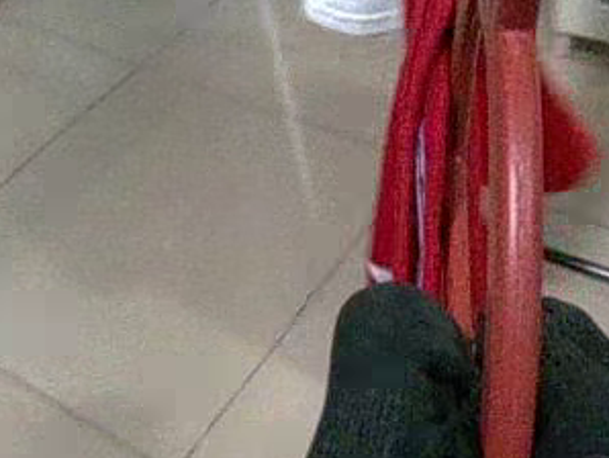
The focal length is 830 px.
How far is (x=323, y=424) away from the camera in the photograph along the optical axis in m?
0.07

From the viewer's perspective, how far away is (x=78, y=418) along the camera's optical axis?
0.96 metres

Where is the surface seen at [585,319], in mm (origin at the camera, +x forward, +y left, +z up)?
(80, -28, -9)

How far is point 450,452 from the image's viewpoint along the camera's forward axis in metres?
0.06

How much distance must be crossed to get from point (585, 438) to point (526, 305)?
12mm

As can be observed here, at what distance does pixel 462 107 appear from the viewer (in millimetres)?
139

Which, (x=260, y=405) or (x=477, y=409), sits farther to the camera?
(x=260, y=405)

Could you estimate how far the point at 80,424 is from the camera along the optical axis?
95.9 cm

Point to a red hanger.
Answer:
[511,238]

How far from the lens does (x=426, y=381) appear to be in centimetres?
6.9

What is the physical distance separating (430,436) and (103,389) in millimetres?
963

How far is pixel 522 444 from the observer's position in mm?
63

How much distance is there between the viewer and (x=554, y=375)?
0.07 metres

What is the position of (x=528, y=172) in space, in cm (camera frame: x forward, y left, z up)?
(6.6, -1.8, 0.5)
